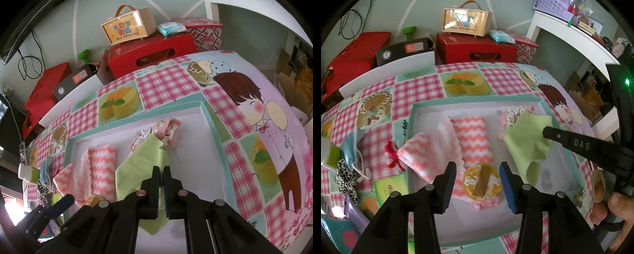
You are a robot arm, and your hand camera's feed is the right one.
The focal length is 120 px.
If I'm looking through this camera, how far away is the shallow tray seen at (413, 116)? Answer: Approx. 18.5 cm
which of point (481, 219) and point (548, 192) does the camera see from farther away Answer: Point (548, 192)
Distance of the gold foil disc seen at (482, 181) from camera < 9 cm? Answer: No
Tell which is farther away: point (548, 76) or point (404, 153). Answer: Point (548, 76)
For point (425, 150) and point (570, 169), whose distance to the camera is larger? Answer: Point (570, 169)
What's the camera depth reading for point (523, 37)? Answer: Approx. 48.8 cm
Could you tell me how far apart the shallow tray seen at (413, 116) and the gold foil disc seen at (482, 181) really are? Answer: Approx. 15.3 cm
